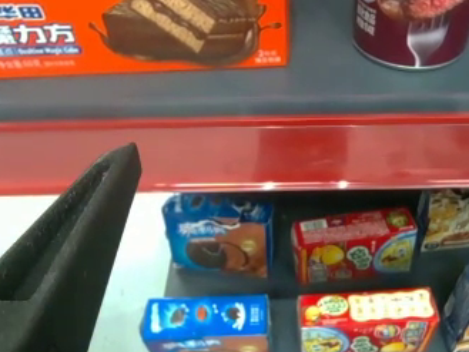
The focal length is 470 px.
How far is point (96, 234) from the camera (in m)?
0.10
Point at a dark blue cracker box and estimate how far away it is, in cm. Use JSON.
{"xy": [203, 332], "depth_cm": 47.9}
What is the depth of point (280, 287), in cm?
59.8
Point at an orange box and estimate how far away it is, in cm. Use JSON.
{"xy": [66, 0], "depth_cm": 22.6}
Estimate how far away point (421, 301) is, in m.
0.50
